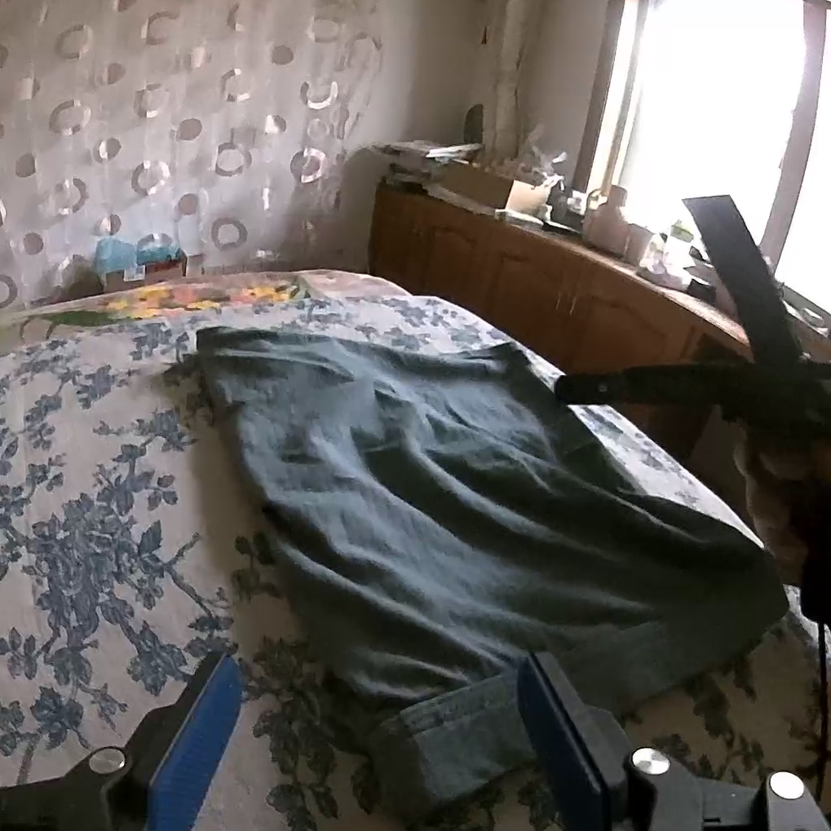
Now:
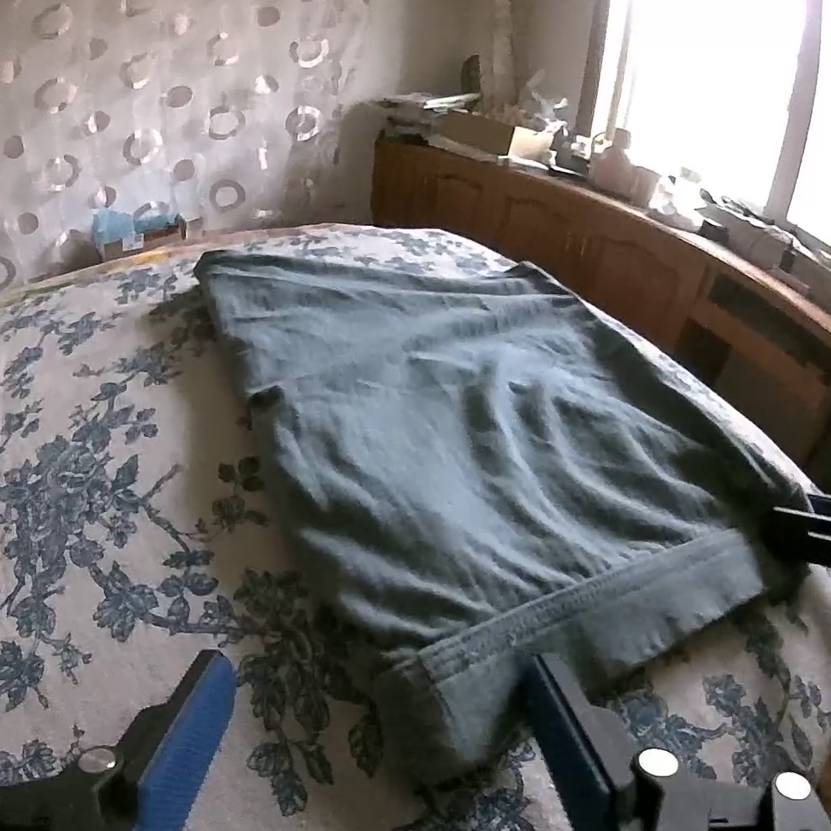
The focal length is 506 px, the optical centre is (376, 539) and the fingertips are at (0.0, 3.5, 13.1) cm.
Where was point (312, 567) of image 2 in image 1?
[318, 636]
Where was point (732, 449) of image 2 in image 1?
[692, 532]
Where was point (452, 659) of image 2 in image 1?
[428, 717]
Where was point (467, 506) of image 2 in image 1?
[448, 588]
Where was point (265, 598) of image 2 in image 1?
[279, 663]
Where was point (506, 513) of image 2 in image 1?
[482, 595]
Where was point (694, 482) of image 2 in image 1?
[653, 565]
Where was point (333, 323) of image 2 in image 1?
[330, 404]
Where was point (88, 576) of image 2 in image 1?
[120, 632]
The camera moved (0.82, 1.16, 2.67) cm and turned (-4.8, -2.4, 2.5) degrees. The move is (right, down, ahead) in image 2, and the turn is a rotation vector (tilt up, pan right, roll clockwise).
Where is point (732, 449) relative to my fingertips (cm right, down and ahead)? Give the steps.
Same point in image 1: (692, 532)
Lens distortion: too large to triangulate
Depth by eye ≈ 18.4 cm
Right of the camera ≈ 16.0 cm
Down from the camera ≈ -4.1 cm
From the fingertips = (right, down, depth) − fingertips = (16.0, -4.1, 18.4) − (0.0, 3.5, 13.1) = (16.0, -7.6, 5.3) cm
Between the fingers? no
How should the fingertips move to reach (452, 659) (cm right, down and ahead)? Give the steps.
Same point in image 1: (428, 717)
Lens distortion: too large to triangulate
Depth by eye ≈ 11.2 cm
Right of the camera = (x − centre x) × depth / focal length = (452 − 376) × 11.2 / 506 = 1.7 cm
Down from the camera = (y − centre y) × depth / focal length = (659 − 539) × 11.2 / 506 = 2.7 cm
From the fingertips = (right, down, depth) − fingertips = (1.7, 2.7, 11.2) − (0.0, 3.5, 13.1) = (1.7, -0.8, -1.9) cm
Between the fingers? maybe
